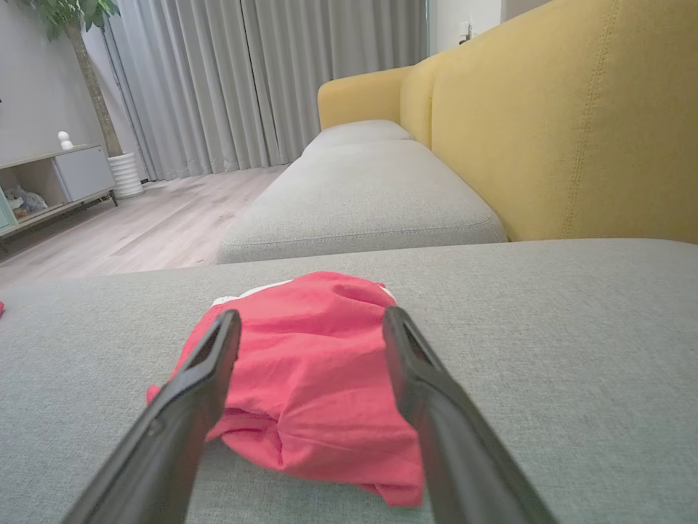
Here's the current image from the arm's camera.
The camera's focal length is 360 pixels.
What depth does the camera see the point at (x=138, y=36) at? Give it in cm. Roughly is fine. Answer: roughly 331 centimetres
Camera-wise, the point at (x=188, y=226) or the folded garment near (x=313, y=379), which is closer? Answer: the folded garment near (x=313, y=379)
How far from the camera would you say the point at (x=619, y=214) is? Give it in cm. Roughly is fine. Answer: roughly 57 centimetres
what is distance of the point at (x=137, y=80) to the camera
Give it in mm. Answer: roughly 3450 millimetres
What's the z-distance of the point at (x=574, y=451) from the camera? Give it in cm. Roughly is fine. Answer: roughly 20 centimetres
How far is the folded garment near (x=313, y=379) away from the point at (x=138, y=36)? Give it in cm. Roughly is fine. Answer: roughly 433 centimetres
